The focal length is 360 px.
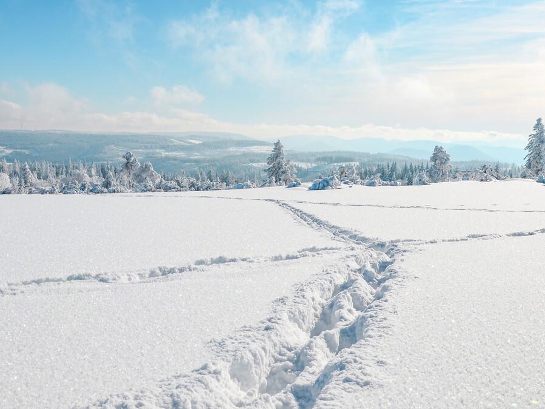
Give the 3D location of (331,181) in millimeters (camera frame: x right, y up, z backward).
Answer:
(3334, 1285, -20663)

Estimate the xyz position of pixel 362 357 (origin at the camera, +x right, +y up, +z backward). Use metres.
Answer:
(0.76, -1.30, -3.09)

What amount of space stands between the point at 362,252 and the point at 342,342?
299 cm

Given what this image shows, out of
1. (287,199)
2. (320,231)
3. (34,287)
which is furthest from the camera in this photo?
(287,199)

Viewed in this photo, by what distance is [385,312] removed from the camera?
12.9 feet

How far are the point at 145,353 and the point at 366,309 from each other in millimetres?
2430

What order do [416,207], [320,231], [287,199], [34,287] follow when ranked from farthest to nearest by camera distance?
[287,199]
[416,207]
[320,231]
[34,287]

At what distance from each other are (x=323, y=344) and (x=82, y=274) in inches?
137

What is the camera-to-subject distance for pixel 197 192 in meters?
19.7

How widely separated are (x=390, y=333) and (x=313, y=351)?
0.75m

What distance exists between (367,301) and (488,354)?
5.24 feet

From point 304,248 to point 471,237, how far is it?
3.57 meters

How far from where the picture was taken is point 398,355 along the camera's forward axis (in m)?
3.07

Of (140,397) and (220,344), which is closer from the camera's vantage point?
(140,397)

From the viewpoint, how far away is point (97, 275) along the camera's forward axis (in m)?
5.04

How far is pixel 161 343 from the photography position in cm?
324

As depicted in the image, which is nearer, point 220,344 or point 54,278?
point 220,344

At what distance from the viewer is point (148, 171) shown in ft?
164

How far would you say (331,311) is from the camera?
433cm

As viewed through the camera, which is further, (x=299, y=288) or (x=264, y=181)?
(x=264, y=181)

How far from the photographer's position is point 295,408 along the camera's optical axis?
2.70m

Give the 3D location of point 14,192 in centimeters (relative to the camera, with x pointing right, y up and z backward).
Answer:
(-3461, 165, -4762)

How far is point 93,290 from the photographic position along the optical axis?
4.54m
